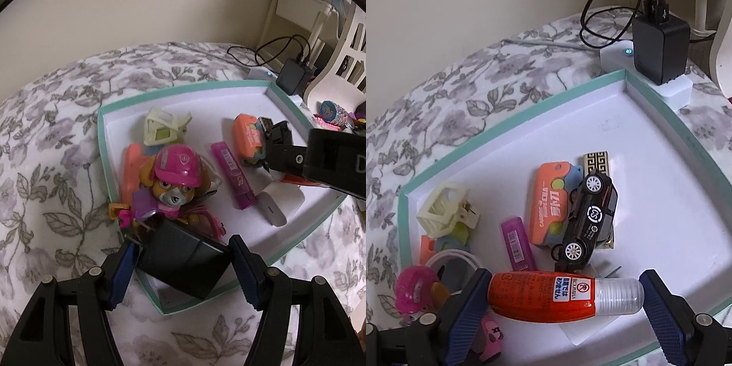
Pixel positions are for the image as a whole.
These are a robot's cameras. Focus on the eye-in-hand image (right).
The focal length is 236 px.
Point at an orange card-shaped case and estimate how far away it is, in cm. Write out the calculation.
Pixel: (551, 206)
Edges: (535, 245), (564, 161)
Apparent span = √((564 - 535)² + (245 - 161)²) = 89 px
Real span ≈ 7.2 cm
Depth = focal length · real span / apparent span = 236 · 7.2 / 89 = 19.1 cm
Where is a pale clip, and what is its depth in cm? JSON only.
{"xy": [444, 214], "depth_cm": 18.9}
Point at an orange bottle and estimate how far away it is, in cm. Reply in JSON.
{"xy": [544, 298], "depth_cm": 9.9}
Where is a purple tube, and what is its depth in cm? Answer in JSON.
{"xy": [517, 245], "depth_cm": 18.7}
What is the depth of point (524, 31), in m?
0.36
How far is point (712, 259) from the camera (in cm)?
15.6
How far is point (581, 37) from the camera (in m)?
0.28
